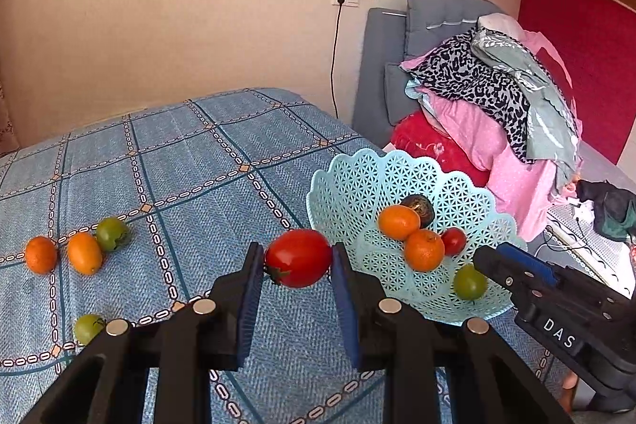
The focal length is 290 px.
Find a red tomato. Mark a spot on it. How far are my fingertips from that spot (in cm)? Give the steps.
Where the fingertips would meet: at (293, 255), depth ≈ 13.1 cm
Red tomato: at (298, 255), depth ≈ 11.1 cm
Ahead = object depth - fingertip depth = 11.1 - 13.1 = -2.0 cm
Right of the fingertips ≈ 0.2 cm
Down from the fingertips ≈ -0.5 cm
Total distance = √(ahead² + right² + down²) = √((-2.0)² + 0.2² + (-0.5)²) = 2.1 cm
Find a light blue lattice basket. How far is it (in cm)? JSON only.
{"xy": [346, 191], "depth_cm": 29.2}
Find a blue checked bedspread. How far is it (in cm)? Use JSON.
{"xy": [184, 172], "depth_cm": 34.6}
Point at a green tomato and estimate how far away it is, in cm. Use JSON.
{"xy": [111, 233], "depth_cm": 23.1}
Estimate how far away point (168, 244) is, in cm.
26.0
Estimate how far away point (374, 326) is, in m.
0.073
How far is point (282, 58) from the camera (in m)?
1.251
